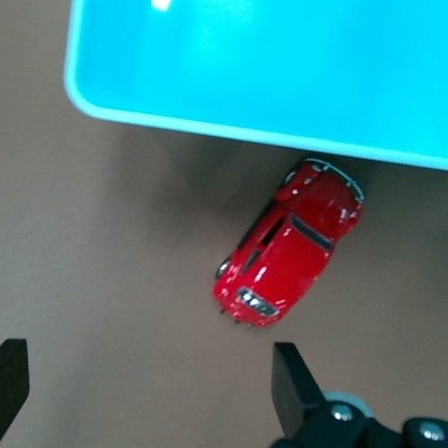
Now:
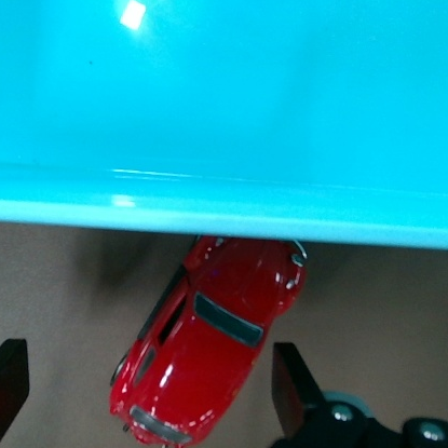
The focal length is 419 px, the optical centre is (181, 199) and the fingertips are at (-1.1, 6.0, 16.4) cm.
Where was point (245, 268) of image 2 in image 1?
[324, 200]
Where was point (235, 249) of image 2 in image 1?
[317, 188]
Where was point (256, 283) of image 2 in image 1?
[331, 211]
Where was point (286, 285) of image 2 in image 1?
[350, 215]
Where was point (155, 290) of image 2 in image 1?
[249, 218]
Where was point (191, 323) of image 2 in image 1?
[287, 232]
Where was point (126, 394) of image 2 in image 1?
[235, 280]
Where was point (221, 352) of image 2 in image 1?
[306, 254]
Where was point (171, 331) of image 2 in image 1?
[273, 237]
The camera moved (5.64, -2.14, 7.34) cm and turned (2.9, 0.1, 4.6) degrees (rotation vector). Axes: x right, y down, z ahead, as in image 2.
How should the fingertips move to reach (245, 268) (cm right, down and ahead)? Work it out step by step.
In image 1: (324, 200)
Lens distortion: small
With the camera's turn undone = (324, 200) rotated by (-2.9, -0.1, -4.6) degrees = (324, 210)
Disparity in x = 324 − 245 = 79 px
Pixels from centre = 324 − 181 = 143 px
Depth = (focal length × move right − pixels from centre × move ahead) ÷ disparity = (419 × 5.64 − 143 × 7.34) ÷ 79 = (2363.16 − 1049.62) ÷ 79 = 1313.54 ÷ 79 = 16.6 cm
Right of the camera = (x − centre x) × depth ÷ focal length = (245 − 181) × 16.6 ÷ 419 = 2.5 cm
Down from the camera = (y − centre y) × depth ÷ focal length = (268 − 199) × 16.6 ÷ 419 = 2.7 cm
Offset = (right, down, depth) − fingertips = (2.5, 2.7, 16.6) − (-1.1, 6.0, 16.4) = (3.6, -3.3, 0.2) cm
Between the fingers? no
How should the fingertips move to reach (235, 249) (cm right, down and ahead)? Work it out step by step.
In image 1: (317, 188)
Lens distortion: small
With the camera's turn undone = (317, 188) rotated by (-2.9, -0.1, -4.6) degrees = (316, 198)
Disparity in x = 316 − 235 = 81 px
Pixels from centre = 316 − 181 = 135 px
Depth = (focal length × move right − pixels from centre × move ahead) ÷ disparity = (419 × 5.64 − 135 × 7.34) ÷ 81 = (2363.16 − 990.9) ÷ 81 = 1372.26 ÷ 81 = 16.9 cm
Right of the camera = (x − centre x) × depth ÷ focal length = (235 − 181) × 16.9 ÷ 419 = 2.2 cm
Down from the camera = (y − centre y) × depth ÷ focal length = (249 − 199) × 16.9 ÷ 419 = 2.0 cm
Offset = (right, down, depth) − fingertips = (2.2, 2.0, 16.9) − (-1.1, 6.0, 16.4) = (3.3, -4.0, 0.5) cm
Between the fingers? no
